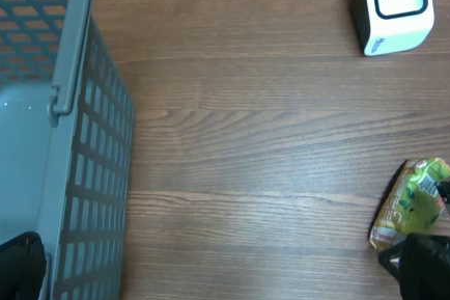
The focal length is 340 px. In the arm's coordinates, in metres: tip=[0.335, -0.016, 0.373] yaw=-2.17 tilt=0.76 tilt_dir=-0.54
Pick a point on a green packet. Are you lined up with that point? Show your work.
Green packet: pixel (412, 210)
Going straight down, the gripper lands at: (229, 240)
Gap right in the image ≈ 0.232 m
Gap up in the image ≈ 0.038 m
Image right, in the arm's axes = (cos(yaw), sin(yaw)) = (cos(-2.17), sin(-2.17)) = (-0.564, -0.826)
Image up, in the arm's axes = (-sin(yaw), cos(yaw)) = (0.826, -0.564)
Move = gap right * image right + gap up * image up = 0.232 * (-0.564, -0.826) + 0.038 * (0.826, -0.564) = (-0.099, -0.213) m
Goal = tip + move = (0.335, -0.016) + (-0.099, -0.213) = (0.236, -0.229) m
Distance to move = sqrt((-0.099)^2 + (-0.213)^2) = 0.235 m
Lined up (within 0.02 m)? 0.235 >= 0.02, so no
